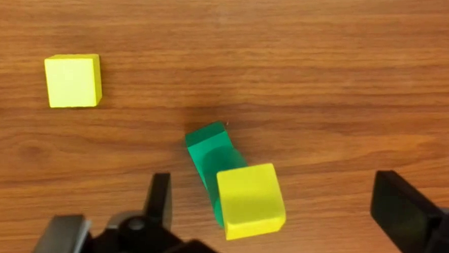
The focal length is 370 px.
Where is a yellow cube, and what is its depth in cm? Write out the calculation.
Location: (253, 207)
Edges: (246, 167), (257, 235)
Apparent span = √((257 − 246)² + (235 − 167)²) = 69 px
True span ≈ 3.4 cm
Depth = focal length × true span / apparent span = 370 × 3.4 / 69 = 18.2 cm
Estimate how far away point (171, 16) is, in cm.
25.4
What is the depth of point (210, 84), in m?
0.271
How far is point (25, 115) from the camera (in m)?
0.265
